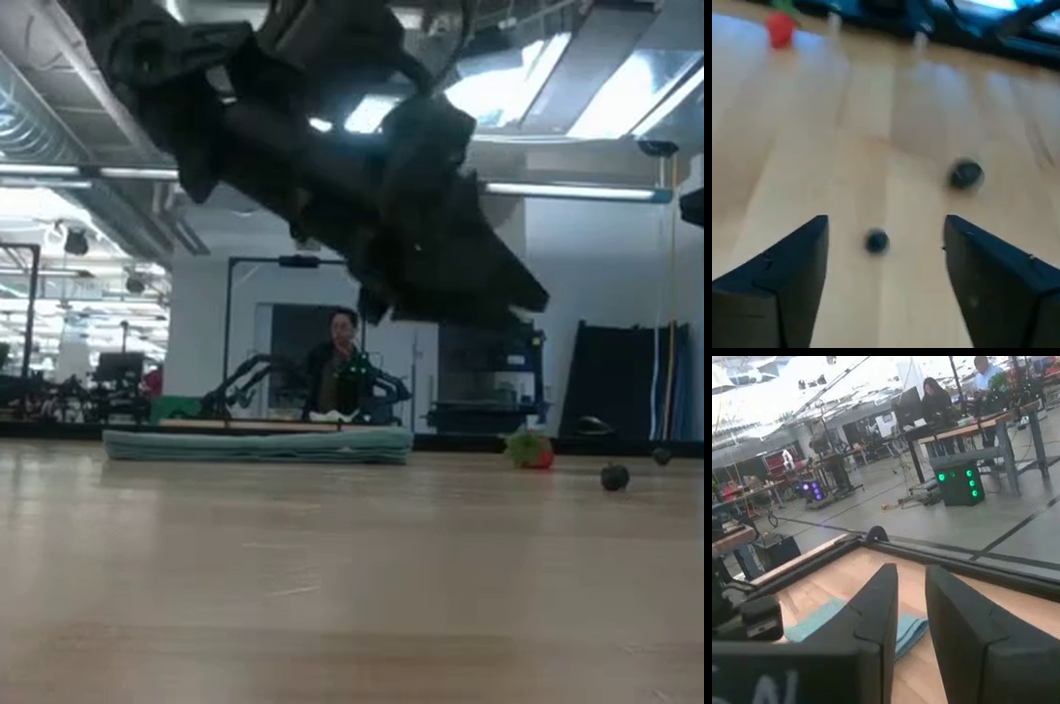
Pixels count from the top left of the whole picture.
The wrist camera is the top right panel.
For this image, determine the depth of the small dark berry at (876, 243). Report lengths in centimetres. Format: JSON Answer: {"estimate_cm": 20.2}
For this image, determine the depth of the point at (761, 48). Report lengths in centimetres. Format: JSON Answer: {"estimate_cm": 31.8}
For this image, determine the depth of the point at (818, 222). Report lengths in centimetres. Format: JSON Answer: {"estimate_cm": 9.6}
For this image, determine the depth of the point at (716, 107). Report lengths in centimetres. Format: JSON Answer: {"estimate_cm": 25.1}
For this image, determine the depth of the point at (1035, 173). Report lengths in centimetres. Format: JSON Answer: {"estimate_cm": 29.5}
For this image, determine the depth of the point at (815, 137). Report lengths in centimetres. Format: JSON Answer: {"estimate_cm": 25.7}
